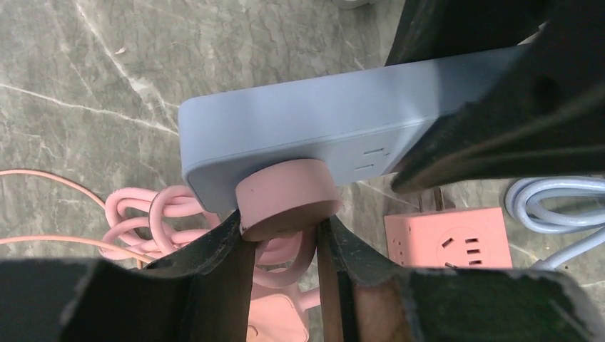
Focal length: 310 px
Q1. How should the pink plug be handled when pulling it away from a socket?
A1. Grip it by its solid body and pull it straight out, rather than tugging on its cable.

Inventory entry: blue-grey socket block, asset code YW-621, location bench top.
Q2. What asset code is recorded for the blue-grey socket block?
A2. The recorded asset code is YW-621.

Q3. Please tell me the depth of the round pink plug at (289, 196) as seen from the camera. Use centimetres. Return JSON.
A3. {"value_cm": 9.1}

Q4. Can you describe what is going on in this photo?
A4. Dark gripper fingers are at a round pink plug set against a long blue-grey block, above a grey marble-patterned surface. Coiled pink and blue-grey cables lie around it, along with a thin orange-pink cord. A pink block with slots in it sits to the right.

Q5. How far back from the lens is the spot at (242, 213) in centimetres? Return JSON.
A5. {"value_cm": 9.6}

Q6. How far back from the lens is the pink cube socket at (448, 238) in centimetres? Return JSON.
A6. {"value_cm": 18.1}

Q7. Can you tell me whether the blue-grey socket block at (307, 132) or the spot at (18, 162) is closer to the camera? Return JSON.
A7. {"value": "blue-grey socket block at (307, 132)"}

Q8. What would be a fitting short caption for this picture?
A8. A gripper at work among pastel plugs, sockets and cables on grey marble.

